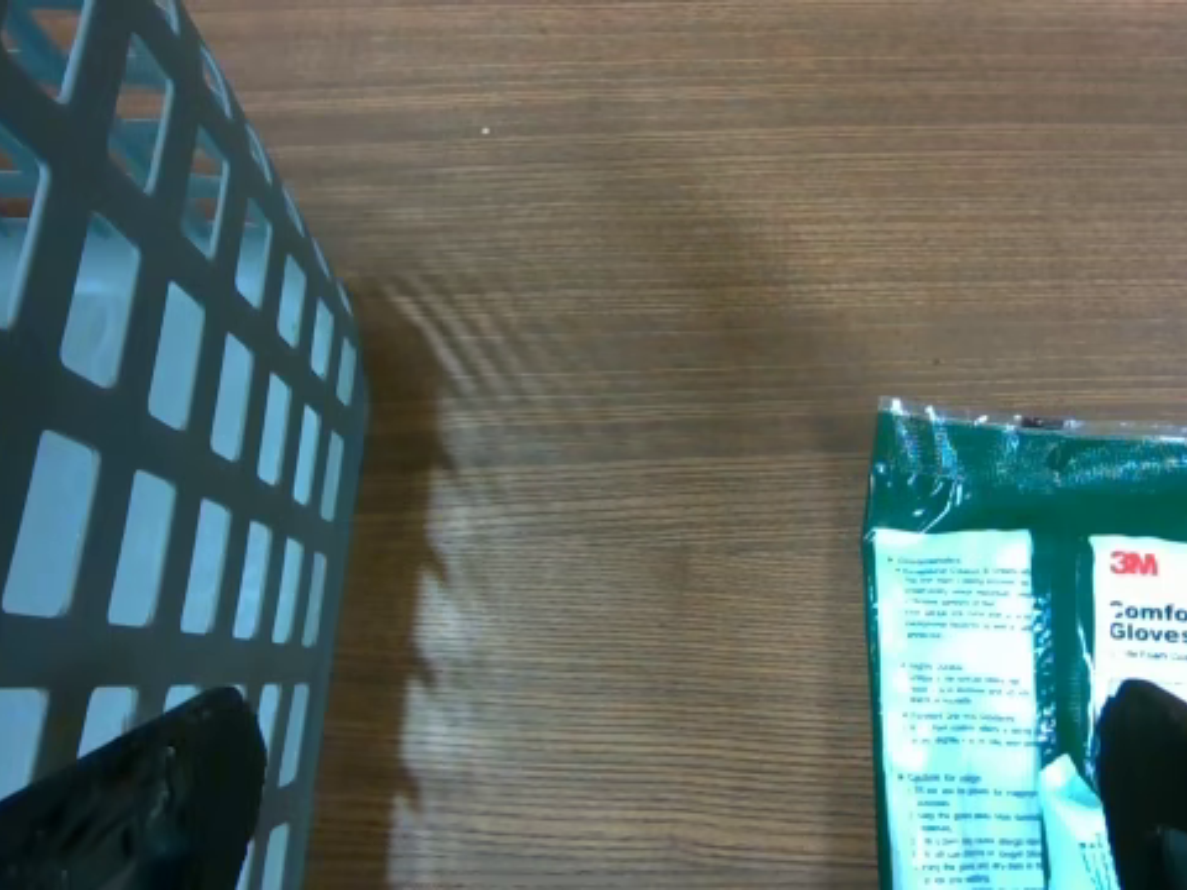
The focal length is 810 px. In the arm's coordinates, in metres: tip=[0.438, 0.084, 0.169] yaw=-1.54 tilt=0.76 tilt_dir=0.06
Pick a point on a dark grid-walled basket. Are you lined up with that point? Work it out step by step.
Dark grid-walled basket: pixel (127, 396)
Going straight down, the gripper lands at: (692, 712)
Gap right in the picture ~ -0.096 m
Gap up in the picture ~ 0.052 m
Picture right, in the arm's axes = (cos(yaw), sin(yaw)) = (cos(-1.54), sin(-1.54)) = (0.031, -1.000)
Picture up, in the arm's axes = (-sin(yaw), cos(yaw)) = (1.000, 0.031)
Move = gap right * picture right + gap up * picture up = -0.096 * (0.031, -1.000) + 0.052 * (1.000, 0.031) = (0.049, 0.098) m
Goal = tip + move = (0.438, 0.084) + (0.049, 0.098) = (0.487, 0.182) m
Distance to move = sqrt(0.049**2 + 0.098**2) = 0.110 m
Lined up (within 0.02 m)? 0.110 >= 0.02, so no
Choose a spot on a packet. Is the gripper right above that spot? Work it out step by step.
Packet: pixel (1062, 545)
Going straight down, the gripper lands at: (692, 712)
Gap right in the picture ~ 0.124 m
Gap up in the picture ~ 0.055 m
Picture right, in the arm's axes = (cos(yaw), sin(yaw)) = (cos(-1.54), sin(-1.54)) = (0.031, -1.000)
Picture up, in the arm's axes = (-sin(yaw), cos(yaw)) = (1.000, 0.031)
Move = gap right * picture right + gap up * picture up = 0.124 * (0.031, -1.000) + 0.055 * (1.000, 0.031) = (0.059, -0.122) m
Goal = tip + move = (0.438, 0.084) + (0.059, -0.122) = (0.497, -0.038) m
Distance to move = sqrt(0.059**2 + (-0.122)**2) = 0.136 m
Lined up (within 0.02 m)? 0.136 >= 0.02, so no
